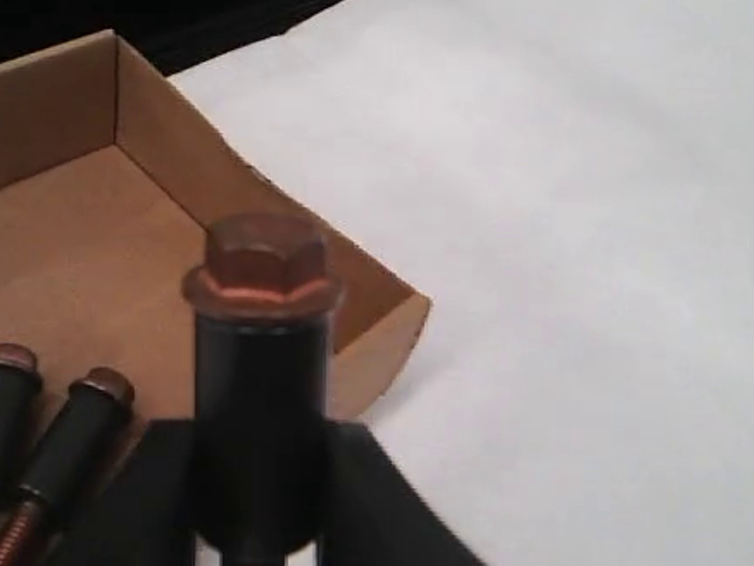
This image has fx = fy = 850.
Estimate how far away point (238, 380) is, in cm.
10.3
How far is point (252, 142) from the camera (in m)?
0.338
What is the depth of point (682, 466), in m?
0.275
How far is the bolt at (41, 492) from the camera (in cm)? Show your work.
Actual size ≈ 1.5 cm
Edge pixels: (19, 480), (71, 508)
Size in pixels = √((71 − 19)² + (508 − 480)²) = 59 px
Distance from the camera = focal length × actual size / size in pixels = 850 × 1.5 / 59 = 21.6 cm
